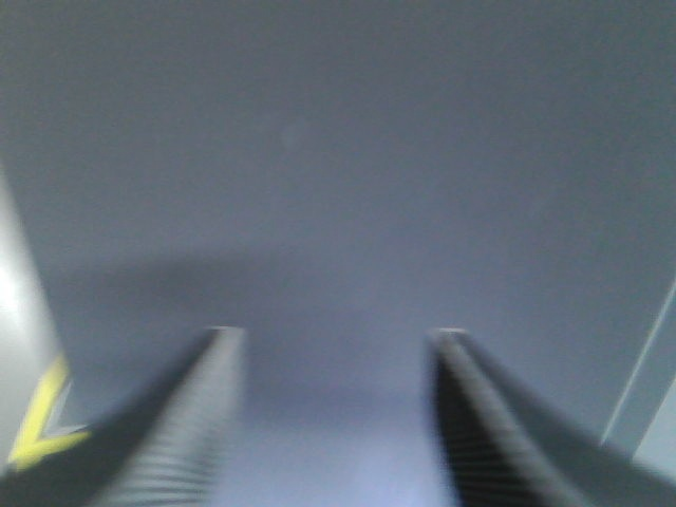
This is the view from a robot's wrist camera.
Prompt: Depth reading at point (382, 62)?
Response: About 22.8 cm.

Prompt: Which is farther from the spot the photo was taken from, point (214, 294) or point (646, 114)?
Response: Point (214, 294) is the farther one.

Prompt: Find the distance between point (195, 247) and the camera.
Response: About 26.8 cm.

